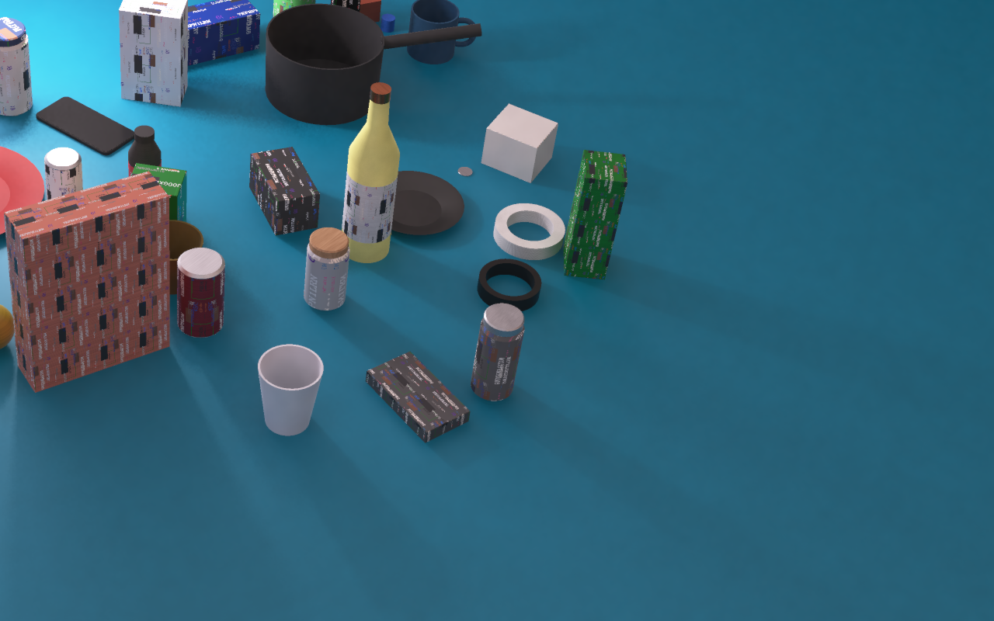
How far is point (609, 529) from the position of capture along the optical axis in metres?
2.192

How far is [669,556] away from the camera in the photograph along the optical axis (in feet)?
7.126

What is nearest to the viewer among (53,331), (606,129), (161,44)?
(53,331)

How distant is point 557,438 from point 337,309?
0.395 meters

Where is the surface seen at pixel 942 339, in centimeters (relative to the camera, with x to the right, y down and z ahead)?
(70.1, 4.6, 257.2)

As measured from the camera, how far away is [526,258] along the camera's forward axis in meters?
2.581

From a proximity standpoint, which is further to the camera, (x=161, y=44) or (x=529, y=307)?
(x=161, y=44)

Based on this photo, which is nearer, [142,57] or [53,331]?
[53,331]

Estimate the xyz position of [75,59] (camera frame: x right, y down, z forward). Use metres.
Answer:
(-0.726, -0.433, 2.816)

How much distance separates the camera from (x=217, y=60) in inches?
112.98

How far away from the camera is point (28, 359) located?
2.210 meters

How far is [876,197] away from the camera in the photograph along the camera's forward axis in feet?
9.279

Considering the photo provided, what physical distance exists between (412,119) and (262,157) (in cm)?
34.3

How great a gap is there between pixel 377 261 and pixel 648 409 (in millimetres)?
488

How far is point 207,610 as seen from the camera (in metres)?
2.010

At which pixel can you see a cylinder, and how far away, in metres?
(387, 22), 2.991 metres

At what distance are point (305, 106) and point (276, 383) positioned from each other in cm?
66.4

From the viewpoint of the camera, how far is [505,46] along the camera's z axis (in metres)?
3.024
